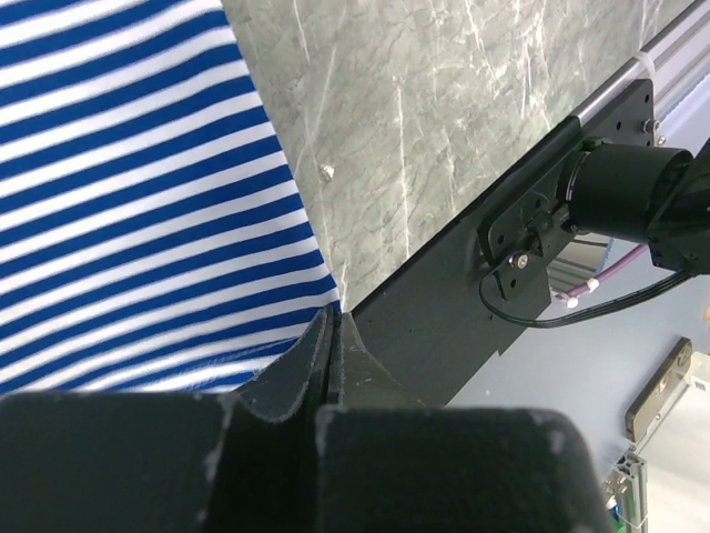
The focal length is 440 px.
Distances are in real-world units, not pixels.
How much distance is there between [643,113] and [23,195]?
40.4 cm

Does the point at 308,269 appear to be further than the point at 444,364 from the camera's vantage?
No

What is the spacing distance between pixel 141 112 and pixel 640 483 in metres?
0.744

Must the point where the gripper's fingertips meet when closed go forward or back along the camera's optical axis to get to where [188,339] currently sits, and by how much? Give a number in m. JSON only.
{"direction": "forward", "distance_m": 0.032}

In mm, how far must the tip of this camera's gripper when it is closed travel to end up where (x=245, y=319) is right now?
55

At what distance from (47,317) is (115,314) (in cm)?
2.3

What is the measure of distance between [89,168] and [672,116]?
0.454m

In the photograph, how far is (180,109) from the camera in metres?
0.155

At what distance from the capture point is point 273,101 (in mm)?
182

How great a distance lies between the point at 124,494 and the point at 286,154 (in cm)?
17.7

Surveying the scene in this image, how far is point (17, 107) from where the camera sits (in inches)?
5.36

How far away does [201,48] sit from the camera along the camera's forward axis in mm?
150

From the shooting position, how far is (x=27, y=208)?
0.146 metres

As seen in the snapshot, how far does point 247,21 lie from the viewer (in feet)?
0.550

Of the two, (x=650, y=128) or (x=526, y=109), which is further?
(x=650, y=128)

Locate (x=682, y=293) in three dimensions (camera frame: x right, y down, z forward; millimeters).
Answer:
(414, 31, 539)

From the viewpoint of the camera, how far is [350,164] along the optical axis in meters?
0.212

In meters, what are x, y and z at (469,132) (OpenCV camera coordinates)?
(0.068, -0.079, 0.251)

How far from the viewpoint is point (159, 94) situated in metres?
0.151

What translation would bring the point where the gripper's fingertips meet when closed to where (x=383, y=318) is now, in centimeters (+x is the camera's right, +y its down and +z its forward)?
(2.3, 1.1, 10.3)

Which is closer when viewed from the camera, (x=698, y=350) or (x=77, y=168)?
(x=77, y=168)

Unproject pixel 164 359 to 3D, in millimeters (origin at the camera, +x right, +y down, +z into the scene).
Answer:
(-78, 37, 180)

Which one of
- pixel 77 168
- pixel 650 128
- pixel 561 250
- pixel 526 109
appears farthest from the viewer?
pixel 650 128

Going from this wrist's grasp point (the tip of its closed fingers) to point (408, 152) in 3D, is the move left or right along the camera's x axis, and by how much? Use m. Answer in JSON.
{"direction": "right", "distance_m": 0.035}

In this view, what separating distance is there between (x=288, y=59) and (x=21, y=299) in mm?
137

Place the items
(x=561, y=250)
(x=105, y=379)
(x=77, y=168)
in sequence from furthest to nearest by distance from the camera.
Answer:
1. (x=561, y=250)
2. (x=105, y=379)
3. (x=77, y=168)

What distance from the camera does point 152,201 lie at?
161 mm
